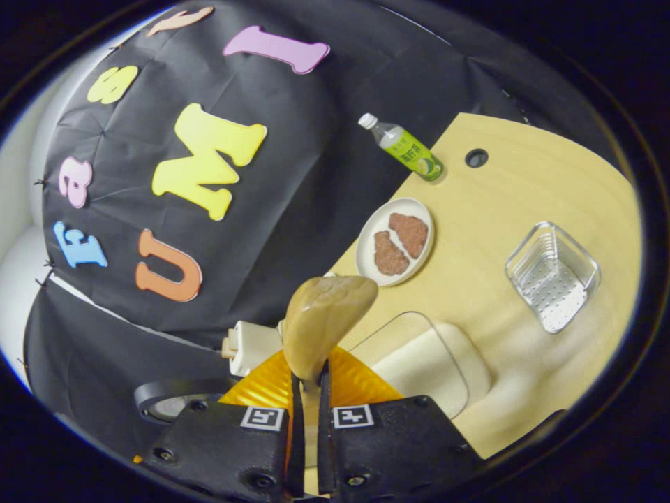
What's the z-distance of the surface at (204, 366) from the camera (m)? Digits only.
0.854
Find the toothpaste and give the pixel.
Not found.
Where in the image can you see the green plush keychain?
Not in the image.
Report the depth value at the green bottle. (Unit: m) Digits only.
0.351
